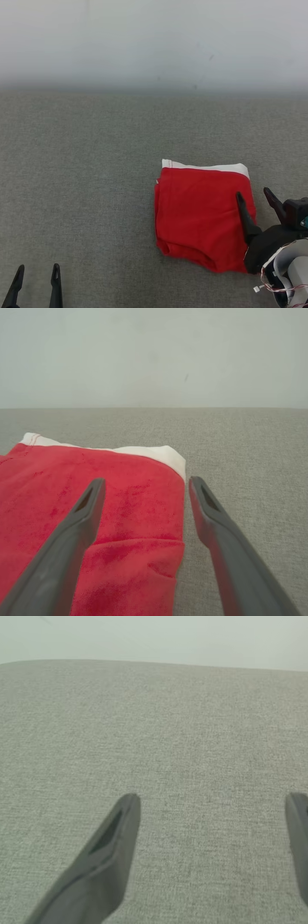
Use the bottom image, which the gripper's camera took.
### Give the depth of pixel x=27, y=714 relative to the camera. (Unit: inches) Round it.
14

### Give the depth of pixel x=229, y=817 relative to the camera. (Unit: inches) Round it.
9

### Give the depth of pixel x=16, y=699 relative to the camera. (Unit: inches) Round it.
15

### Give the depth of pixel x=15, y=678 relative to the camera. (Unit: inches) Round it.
18

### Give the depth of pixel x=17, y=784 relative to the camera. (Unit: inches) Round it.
11

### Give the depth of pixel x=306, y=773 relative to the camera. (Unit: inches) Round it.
10

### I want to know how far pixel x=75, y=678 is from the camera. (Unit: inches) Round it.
17

